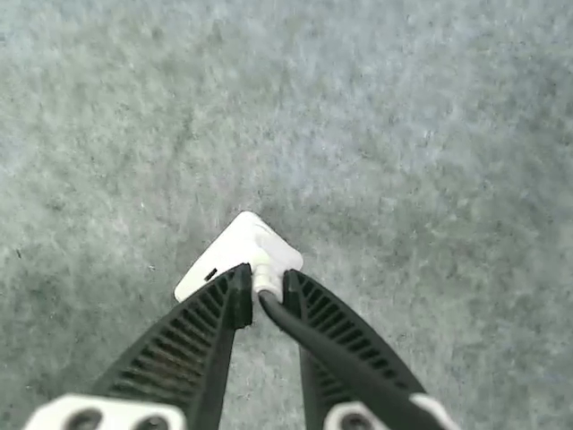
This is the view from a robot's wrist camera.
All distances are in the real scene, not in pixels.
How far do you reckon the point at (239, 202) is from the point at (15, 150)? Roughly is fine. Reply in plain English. Roughly 5 inches in a straight line.
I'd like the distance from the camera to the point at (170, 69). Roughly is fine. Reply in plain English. The camera is 8 inches from the point at (170, 69).
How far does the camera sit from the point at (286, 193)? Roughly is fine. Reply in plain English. About 8 inches from the camera.
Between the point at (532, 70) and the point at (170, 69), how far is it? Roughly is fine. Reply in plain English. ~7 inches
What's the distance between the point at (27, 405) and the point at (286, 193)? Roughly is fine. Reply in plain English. 6 inches or so.
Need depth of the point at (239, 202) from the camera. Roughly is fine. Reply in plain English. 8 inches or so.
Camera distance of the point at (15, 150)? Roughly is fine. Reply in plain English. 8 inches.
